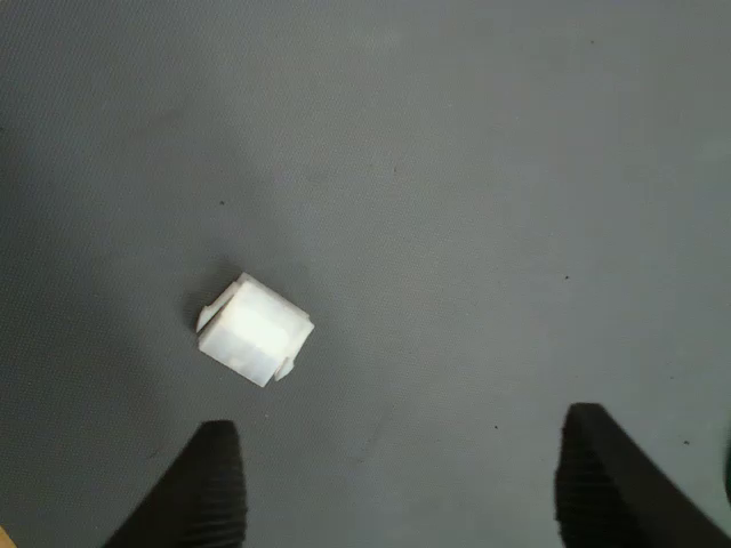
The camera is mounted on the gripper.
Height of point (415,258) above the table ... 0 centimetres
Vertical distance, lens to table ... 20 centimetres
